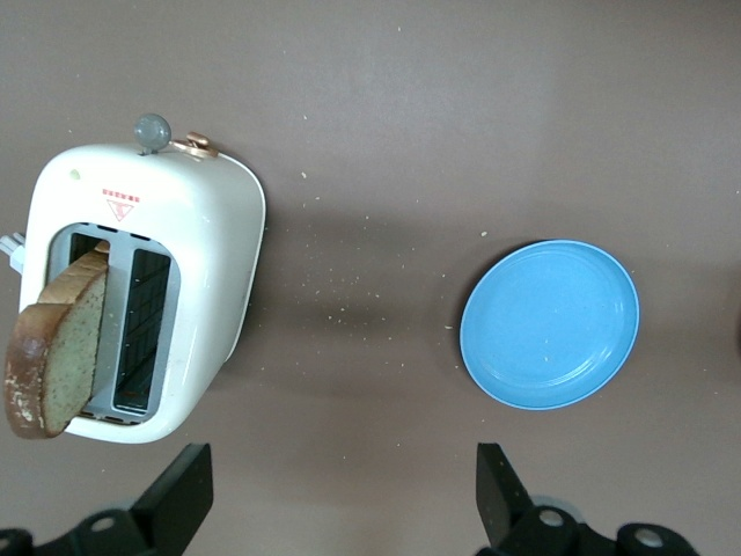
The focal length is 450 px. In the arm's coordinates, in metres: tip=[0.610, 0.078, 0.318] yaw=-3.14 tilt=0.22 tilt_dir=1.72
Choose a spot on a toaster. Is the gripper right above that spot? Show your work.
Toaster: pixel (176, 207)
Going straight down, the gripper lands at: (353, 247)
Gap right in the image ~ -0.114 m
Gap up in the image ~ 0.069 m
Image right, in the arm's axes = (cos(yaw), sin(yaw)) = (cos(-3.14), sin(-3.14)) = (-1.000, -0.002)
Image up, in the arm's axes = (-sin(yaw), cos(yaw)) = (0.002, -1.000)
Move = gap right * image right + gap up * image up = -0.114 * (-1.000, -0.002) + 0.069 * (0.002, -1.000) = (0.114, -0.069) m
Target = tip + move = (0.610, 0.078) + (0.114, -0.069) = (0.724, 0.009) m
Distance to move = sqrt(0.114**2 + (-0.069)**2) = 0.133 m
Lined up (within 0.02 m)? 0.133 >= 0.02, so no
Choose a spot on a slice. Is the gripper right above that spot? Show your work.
Slice: pixel (52, 348)
Going straight down, the gripper lands at: (353, 247)
Gap right in the image ~ -0.171 m
Gap up in the image ~ -0.001 m
Image right, in the arm's axes = (cos(yaw), sin(yaw)) = (cos(-3.14), sin(-3.14)) = (-1.000, -0.002)
Image up, in the arm's axes = (-sin(yaw), cos(yaw)) = (0.002, -1.000)
Move = gap right * image right + gap up * image up = -0.171 * (-1.000, -0.002) + (-0.001) * (0.002, -1.000) = (0.171, 0.001) m
Target = tip + move = (0.610, 0.078) + (0.171, 0.001) = (0.781, 0.079) m
Distance to move = sqrt(0.171**2 + 0.001**2) = 0.171 m
Lined up (within 0.02 m)? 0.171 >= 0.02, so no
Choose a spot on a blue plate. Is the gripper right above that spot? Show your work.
Blue plate: pixel (549, 327)
Going straight down, the gripper lands at: (353, 247)
Gap right in the image ~ 0.218 m
Gap up in the image ~ -0.095 m
Image right, in the arm's axes = (cos(yaw), sin(yaw)) = (cos(-3.14), sin(-3.14)) = (-1.000, -0.002)
Image up, in the arm's axes = (-sin(yaw), cos(yaw)) = (0.002, -1.000)
Move = gap right * image right + gap up * image up = 0.218 * (-1.000, -0.002) + (-0.095) * (0.002, -1.000) = (-0.218, 0.095) m
Target = tip + move = (0.610, 0.078) + (-0.218, 0.095) = (0.392, 0.173) m
Distance to move = sqrt((-0.218)**2 + 0.095**2) = 0.238 m
Lined up (within 0.02 m)? 0.238 >= 0.02, so no
